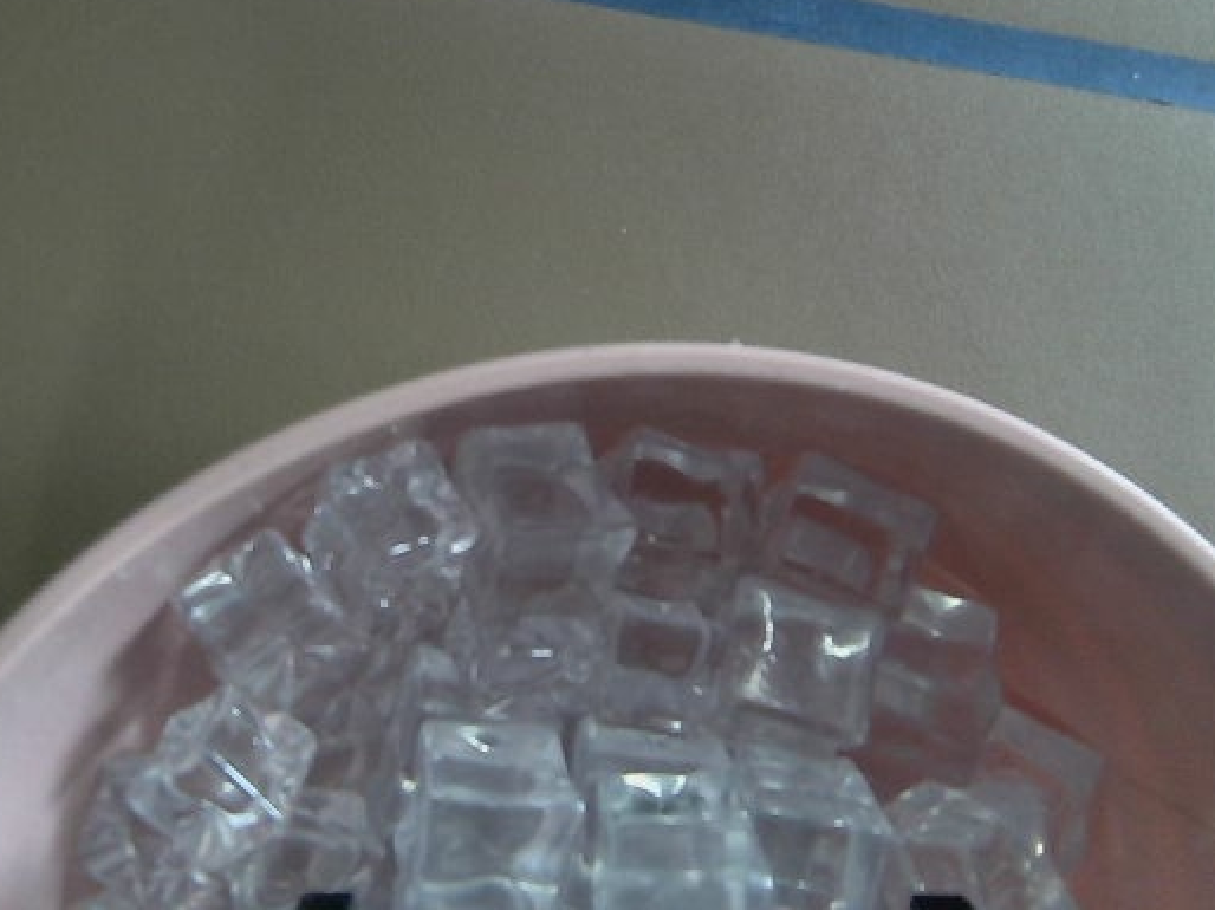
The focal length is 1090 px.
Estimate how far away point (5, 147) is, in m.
0.211
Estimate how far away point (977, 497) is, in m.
0.155
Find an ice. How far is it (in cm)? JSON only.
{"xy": [849, 537], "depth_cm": 17.5}
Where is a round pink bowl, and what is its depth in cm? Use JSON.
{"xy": [1138, 644], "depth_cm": 15.5}
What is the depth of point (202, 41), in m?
0.213
